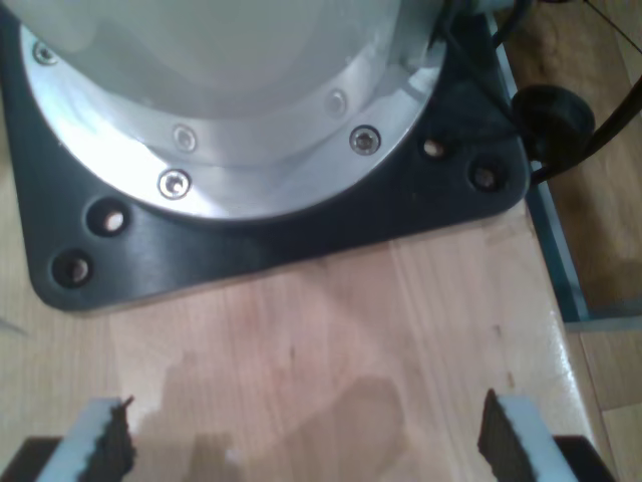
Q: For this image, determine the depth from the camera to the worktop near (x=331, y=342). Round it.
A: The depth is 18 cm.
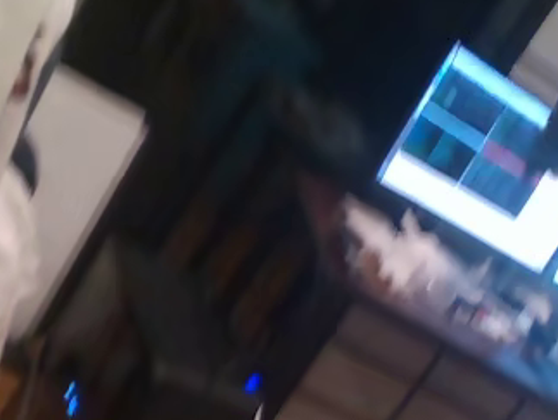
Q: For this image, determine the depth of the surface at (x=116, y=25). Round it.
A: The depth is 232 cm.
